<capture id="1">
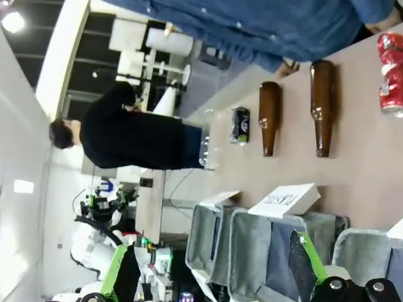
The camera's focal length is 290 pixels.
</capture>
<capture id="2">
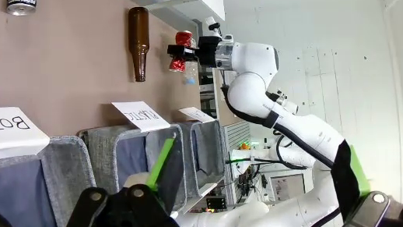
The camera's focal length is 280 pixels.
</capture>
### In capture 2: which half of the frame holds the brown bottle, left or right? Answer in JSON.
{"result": "left"}

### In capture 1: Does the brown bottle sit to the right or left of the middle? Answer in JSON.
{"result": "right"}

